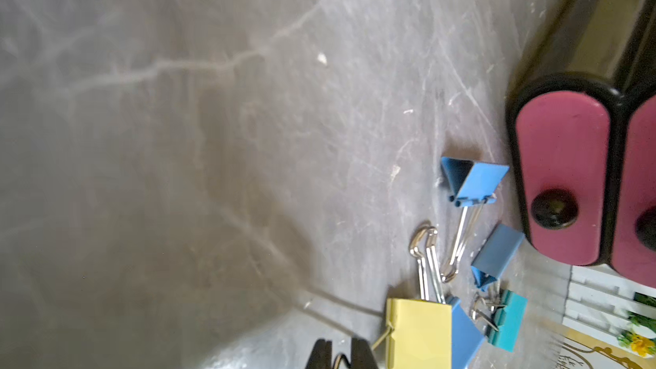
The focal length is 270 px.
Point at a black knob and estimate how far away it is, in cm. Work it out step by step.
Location: (554, 205)
Edges: (552, 189), (557, 229)
Size in pixels = √((557 - 552)² + (229 - 189)²) = 40 px
Real size ≈ 3.0 cm
Distance from the camera = focal length × real size / size in pixels = 270 × 3.0 / 40 = 20.2 cm
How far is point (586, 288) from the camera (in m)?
0.499
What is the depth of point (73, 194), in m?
0.062
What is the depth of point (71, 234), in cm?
6.3
